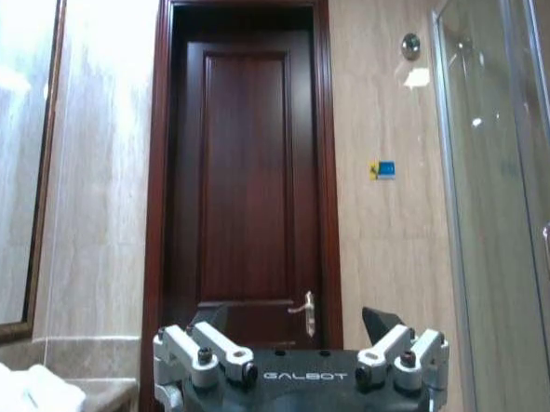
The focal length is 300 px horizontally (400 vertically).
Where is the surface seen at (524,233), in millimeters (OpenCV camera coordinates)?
(762, 64, 907)

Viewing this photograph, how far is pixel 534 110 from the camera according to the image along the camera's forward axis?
0.884 meters

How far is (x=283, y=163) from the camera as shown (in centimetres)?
138.3

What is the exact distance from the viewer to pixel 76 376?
1.117 m

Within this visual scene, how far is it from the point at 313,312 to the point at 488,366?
0.638 meters

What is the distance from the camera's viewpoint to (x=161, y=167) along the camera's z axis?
4.128ft

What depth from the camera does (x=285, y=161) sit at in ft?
4.541

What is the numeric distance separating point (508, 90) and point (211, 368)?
1.206m

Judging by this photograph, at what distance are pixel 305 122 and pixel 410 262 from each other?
0.646 meters

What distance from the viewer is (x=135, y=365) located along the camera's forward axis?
3.701 ft

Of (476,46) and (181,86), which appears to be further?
(181,86)

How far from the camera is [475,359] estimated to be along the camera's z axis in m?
1.107

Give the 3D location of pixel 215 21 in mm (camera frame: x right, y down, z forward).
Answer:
(-279, -647, 1441)

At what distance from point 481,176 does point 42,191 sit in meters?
1.611

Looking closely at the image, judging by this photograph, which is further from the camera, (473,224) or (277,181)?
(277,181)

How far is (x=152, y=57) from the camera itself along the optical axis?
4.426ft

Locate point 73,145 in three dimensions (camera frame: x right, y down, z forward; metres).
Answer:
(-0.843, -0.190, 1.286)

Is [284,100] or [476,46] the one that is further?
[284,100]

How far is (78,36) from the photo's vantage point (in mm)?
1351

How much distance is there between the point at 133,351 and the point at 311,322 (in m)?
0.690

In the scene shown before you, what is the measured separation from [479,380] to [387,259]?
1.503ft
